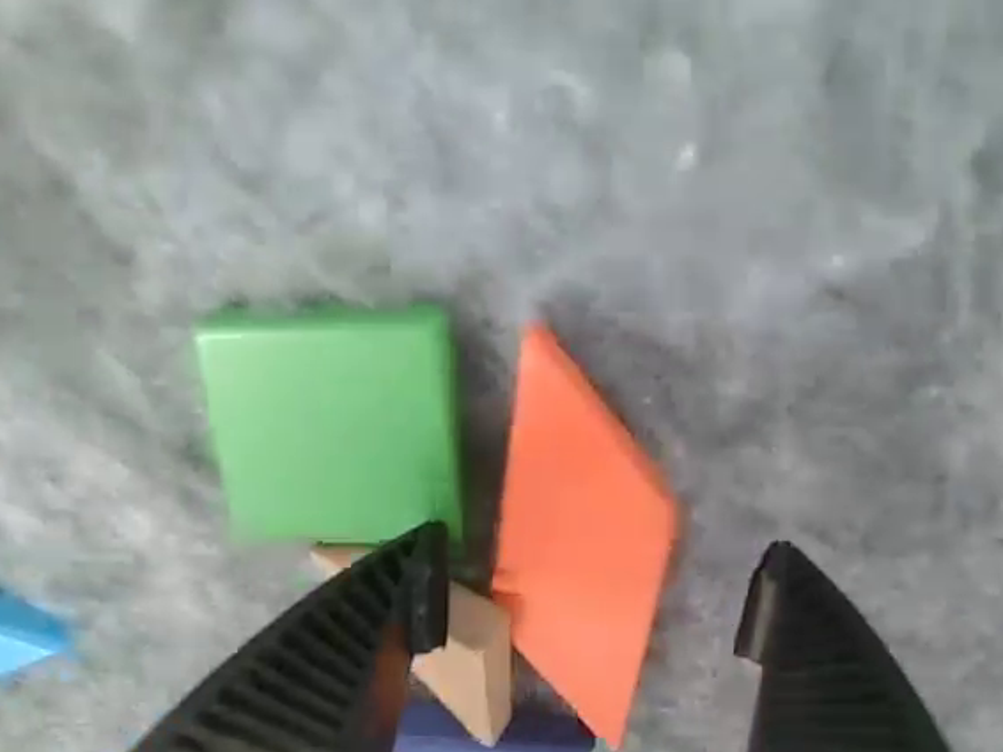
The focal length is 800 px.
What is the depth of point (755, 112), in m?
0.10
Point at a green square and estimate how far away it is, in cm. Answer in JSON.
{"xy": [334, 399], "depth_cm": 11.7}
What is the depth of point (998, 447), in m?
0.12
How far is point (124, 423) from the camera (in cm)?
12.8
